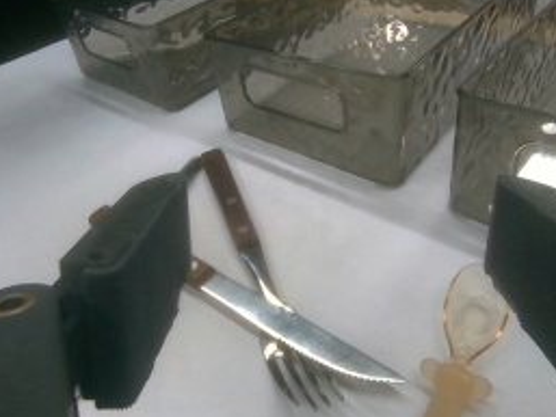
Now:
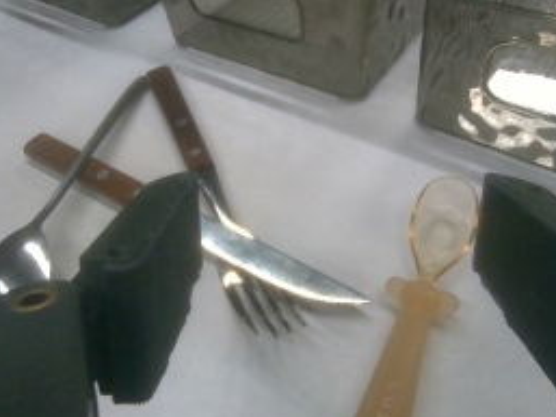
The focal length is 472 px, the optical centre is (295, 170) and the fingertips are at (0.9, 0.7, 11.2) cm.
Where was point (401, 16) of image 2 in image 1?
[435, 111]
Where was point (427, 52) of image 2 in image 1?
[459, 146]
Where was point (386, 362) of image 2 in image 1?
out of view
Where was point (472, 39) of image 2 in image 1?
[501, 138]
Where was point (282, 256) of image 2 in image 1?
[321, 331]
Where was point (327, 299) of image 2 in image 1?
[364, 376]
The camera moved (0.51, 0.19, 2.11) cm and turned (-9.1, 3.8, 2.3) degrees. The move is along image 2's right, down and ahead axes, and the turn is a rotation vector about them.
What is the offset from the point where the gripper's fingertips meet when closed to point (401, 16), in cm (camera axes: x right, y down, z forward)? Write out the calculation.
Match in image 1: (435, 111)
Lens distortion: small, but the shift is too small to rely on once the turn is undone
Depth ≈ 27.0 cm
Right of the camera = (x − centre x) × depth / focal length = (401 − 295) × 27.0 / 472 = 6.1 cm
Down from the camera = (y − centre y) × depth / focal length = (16 − 170) × 27.0 / 472 = -8.8 cm
From the fingertips = (right, down, depth) − fingertips = (6.1, -8.8, 27.0) − (0.9, 0.7, 11.2) = (5.2, -9.5, 15.8) cm
Between the fingers? no
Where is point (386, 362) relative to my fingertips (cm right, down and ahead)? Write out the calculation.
Match in image 1: out of view, so can't triangulate
Depth ≈ 16.2 cm
Right of the camera = (x − centre x) × depth / focal length = (386 − 295) × 16.2 / 472 = 3.1 cm
Down from the camera = (y − centre y) × depth / focal length = (362 − 170) × 16.2 / 472 = 6.6 cm
From the fingertips = (right, down, depth) − fingertips = (3.1, 6.6, 16.2) − (0.9, 0.7, 11.2) = (2.2, 5.9, 5.0) cm
Between the fingers? no
